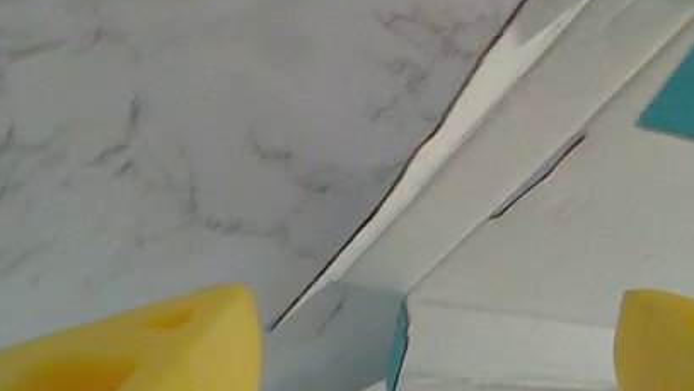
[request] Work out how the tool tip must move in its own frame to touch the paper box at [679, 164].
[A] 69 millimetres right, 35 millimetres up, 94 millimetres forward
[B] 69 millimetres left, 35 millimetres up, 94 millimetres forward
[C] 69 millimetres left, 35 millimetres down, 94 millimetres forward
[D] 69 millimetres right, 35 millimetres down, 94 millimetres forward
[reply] D
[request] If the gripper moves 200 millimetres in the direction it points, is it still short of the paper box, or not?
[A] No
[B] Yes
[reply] A
